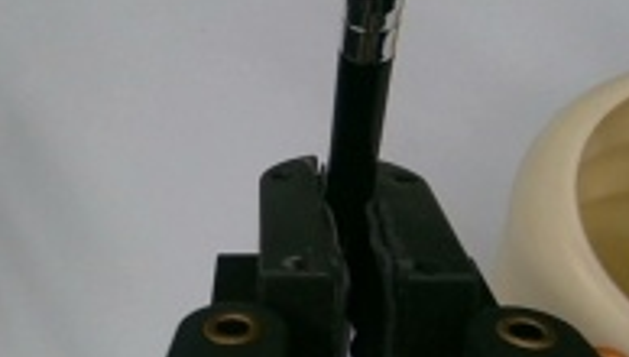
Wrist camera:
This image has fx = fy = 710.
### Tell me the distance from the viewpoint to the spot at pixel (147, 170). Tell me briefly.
Its depth is about 31.0 centimetres.

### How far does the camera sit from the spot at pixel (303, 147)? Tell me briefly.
Roughly 30.6 centimetres from the viewpoint.

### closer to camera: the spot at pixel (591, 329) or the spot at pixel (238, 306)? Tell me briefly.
The spot at pixel (238, 306) is the nearer one.

